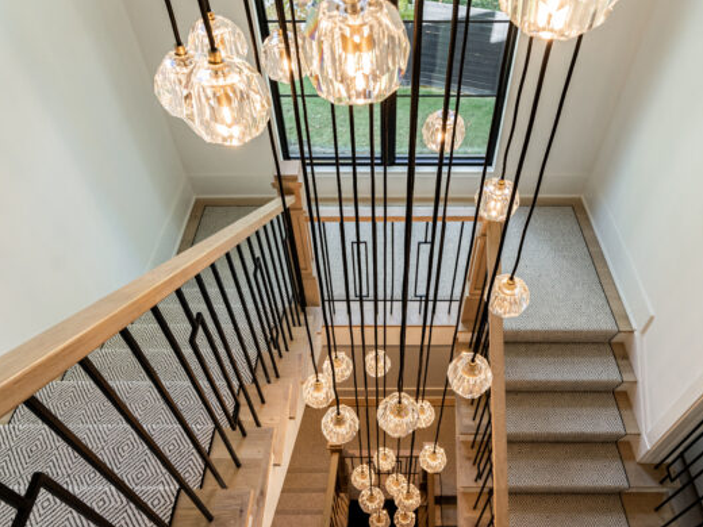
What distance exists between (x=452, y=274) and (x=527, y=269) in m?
0.56

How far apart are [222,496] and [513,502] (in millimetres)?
2182

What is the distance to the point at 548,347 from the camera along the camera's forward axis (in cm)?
360

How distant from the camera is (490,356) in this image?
8.23ft

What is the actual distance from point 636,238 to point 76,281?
3.40 m

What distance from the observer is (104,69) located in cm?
330

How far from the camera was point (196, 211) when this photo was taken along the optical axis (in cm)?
467

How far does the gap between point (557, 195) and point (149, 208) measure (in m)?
3.24

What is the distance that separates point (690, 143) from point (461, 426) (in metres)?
2.13

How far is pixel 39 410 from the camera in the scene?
878mm

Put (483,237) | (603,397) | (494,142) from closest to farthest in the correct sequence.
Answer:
(483,237), (603,397), (494,142)

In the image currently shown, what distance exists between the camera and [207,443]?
79.3 inches

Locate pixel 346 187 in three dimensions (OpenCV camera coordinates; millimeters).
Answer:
(-34, -653, 4563)

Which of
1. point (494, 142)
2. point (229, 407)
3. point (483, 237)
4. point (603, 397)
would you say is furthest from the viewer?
point (494, 142)

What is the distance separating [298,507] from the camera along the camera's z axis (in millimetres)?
4696

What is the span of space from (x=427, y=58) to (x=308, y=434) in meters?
3.48

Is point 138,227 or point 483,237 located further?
point 138,227

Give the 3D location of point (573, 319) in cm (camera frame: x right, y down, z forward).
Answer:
(150, 37, 356)

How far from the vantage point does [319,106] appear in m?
4.33

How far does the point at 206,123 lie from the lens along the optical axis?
1058 mm

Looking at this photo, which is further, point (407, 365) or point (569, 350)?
point (407, 365)

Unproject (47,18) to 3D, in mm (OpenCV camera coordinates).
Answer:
(-1540, -1252, 2782)
